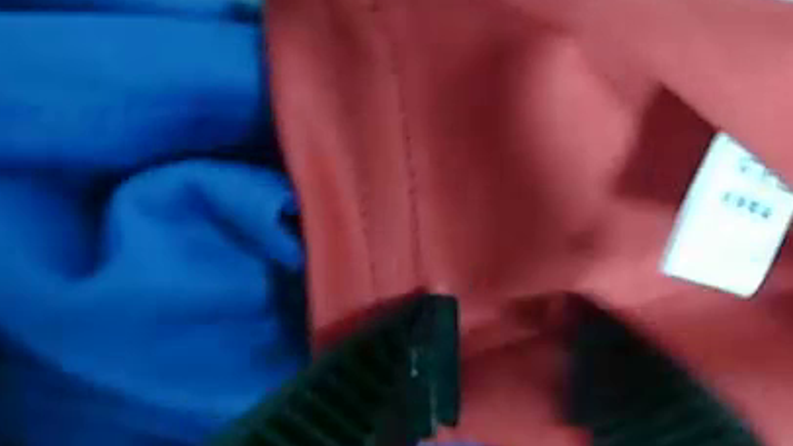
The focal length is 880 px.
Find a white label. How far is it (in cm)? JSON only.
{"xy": [733, 214], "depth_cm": 12.2}
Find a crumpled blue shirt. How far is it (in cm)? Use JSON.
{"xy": [53, 319], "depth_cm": 11.3}
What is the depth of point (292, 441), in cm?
9.9
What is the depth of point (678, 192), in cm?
12.2
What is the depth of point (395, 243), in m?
0.123
